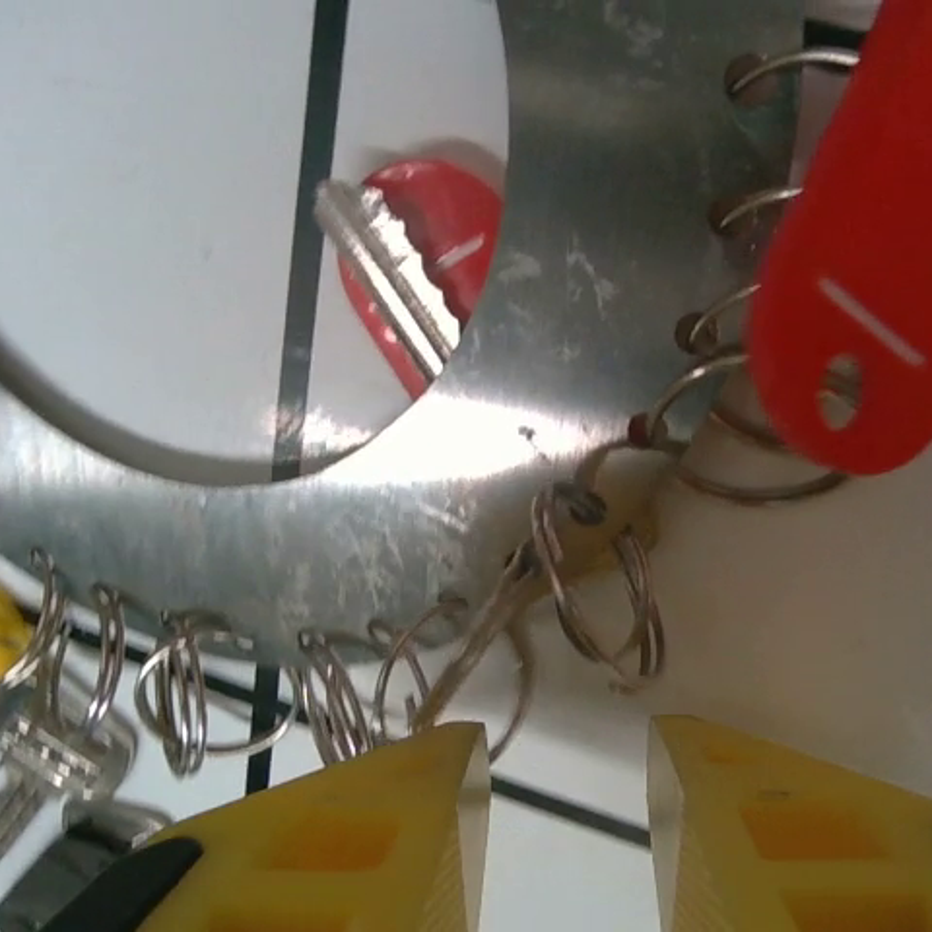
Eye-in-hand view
Suppose the gripper slides to the right. Is it moving away from the red key at (894, 261)? True or false?
false
how far and which way, in camera directions (left/right, up/down, forward/back), is the red key at (894, 261) from the silver key at (49, 762)?
117 mm right; 68 mm up; 66 mm back
